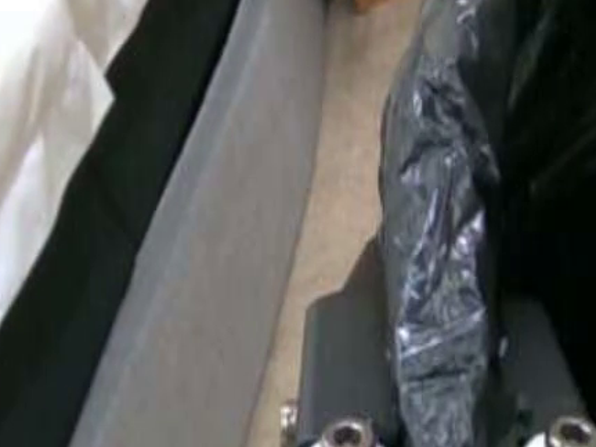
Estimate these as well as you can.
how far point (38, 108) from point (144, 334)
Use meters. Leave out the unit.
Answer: 0.183
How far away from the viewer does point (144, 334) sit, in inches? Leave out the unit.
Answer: 24.0
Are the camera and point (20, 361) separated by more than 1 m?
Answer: Nope
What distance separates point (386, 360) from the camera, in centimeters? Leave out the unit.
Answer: 10.9
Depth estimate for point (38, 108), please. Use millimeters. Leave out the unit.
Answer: 492
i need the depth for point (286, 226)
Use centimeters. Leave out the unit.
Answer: 88.7
